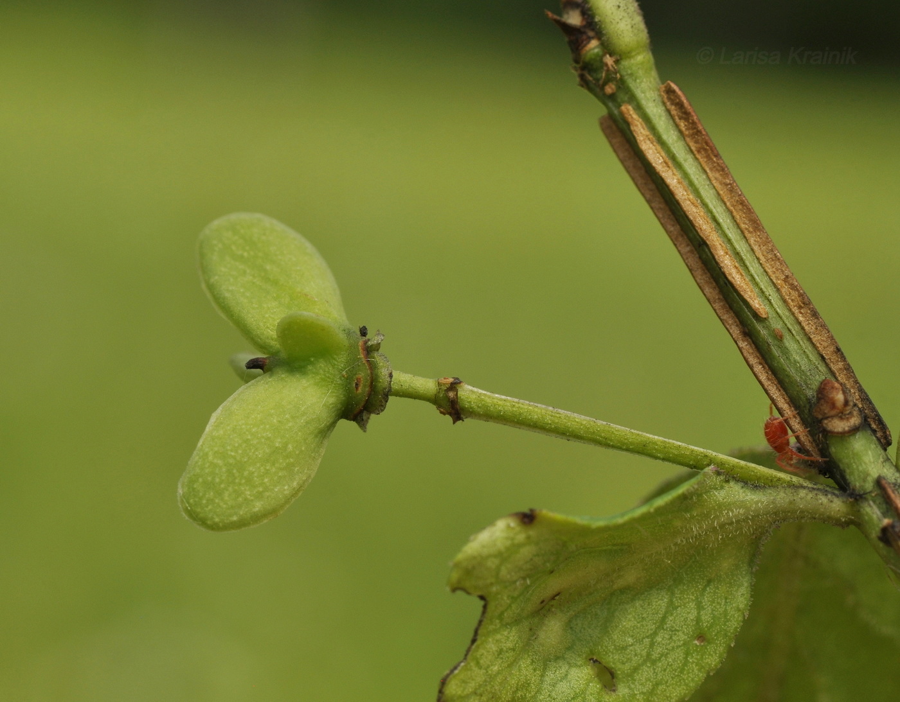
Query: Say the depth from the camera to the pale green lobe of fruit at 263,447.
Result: Around 4.7 cm.
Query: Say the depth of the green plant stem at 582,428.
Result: Around 4.4 cm.
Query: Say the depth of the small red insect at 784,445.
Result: Around 4.8 cm.
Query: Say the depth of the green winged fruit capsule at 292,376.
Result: Around 4.8 cm.
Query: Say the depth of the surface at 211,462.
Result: Around 4.7 cm.
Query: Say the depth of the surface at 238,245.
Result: Around 5.2 cm.
